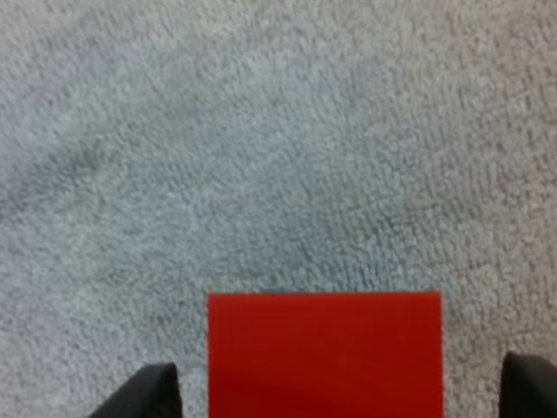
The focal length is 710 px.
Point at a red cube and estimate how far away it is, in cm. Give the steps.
Pixel: (324, 406)
Endpoints: (210, 411), (443, 409)
Apparent size = √((443 − 210)² + (411 − 409)²) = 233 px
Actual size ≈ 3.8 cm
Depth = focal length × actual size / apparent size = 710 × 3.8 / 233 = 11.6 cm
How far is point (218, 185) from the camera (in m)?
0.201
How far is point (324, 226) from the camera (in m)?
0.198
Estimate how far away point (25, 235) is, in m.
0.204
